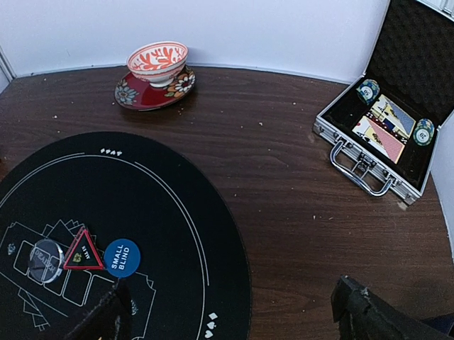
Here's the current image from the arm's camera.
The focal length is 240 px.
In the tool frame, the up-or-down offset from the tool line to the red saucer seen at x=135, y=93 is 0.049 metres up.
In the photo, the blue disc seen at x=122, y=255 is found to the left of the gripper.
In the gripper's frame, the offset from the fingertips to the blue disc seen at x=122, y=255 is 0.131 metres left, 0.111 metres down and 0.129 metres forward.
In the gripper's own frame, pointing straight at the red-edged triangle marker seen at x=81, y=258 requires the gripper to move down.
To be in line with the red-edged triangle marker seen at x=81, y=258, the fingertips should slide 0.189 metres left.
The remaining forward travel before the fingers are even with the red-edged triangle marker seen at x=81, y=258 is 0.118 metres.
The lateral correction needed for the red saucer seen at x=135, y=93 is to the left.
